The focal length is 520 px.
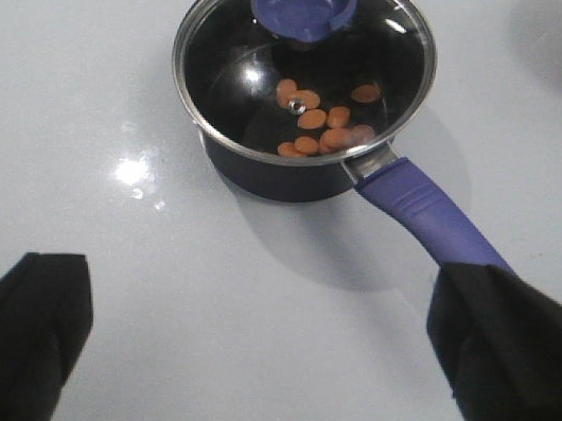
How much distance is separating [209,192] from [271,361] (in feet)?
0.438

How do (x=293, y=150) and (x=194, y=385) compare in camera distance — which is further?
(x=293, y=150)

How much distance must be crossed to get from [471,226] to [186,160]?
22.4cm

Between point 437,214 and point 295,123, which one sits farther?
point 295,123

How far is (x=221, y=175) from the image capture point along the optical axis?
41.0 centimetres

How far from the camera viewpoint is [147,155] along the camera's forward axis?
1.370 ft

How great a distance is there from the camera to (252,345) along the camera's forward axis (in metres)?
0.364

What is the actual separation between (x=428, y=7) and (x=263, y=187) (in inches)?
9.38

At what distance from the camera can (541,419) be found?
7.3 centimetres

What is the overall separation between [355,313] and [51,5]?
392 millimetres

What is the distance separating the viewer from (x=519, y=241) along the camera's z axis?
1.265 feet

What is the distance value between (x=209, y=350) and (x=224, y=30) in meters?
0.228

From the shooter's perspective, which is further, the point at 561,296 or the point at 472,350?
the point at 561,296

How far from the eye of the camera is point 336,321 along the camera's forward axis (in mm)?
368

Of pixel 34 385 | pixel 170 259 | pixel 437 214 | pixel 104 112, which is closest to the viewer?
pixel 34 385

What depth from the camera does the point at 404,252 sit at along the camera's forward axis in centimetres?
38.4

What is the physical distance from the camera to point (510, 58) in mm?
441

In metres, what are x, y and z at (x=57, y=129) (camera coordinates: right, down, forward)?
(-0.187, -0.068, 0.428)

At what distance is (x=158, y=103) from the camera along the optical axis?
0.435 metres

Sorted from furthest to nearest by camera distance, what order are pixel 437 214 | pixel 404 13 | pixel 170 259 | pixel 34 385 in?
pixel 170 259 > pixel 404 13 > pixel 437 214 > pixel 34 385

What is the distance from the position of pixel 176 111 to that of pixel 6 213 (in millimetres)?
155

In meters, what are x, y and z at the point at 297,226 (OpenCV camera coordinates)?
(0.012, 0.012, 0.393)

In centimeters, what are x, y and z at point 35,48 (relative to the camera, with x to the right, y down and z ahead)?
(-22.3, -14.7, 45.8)
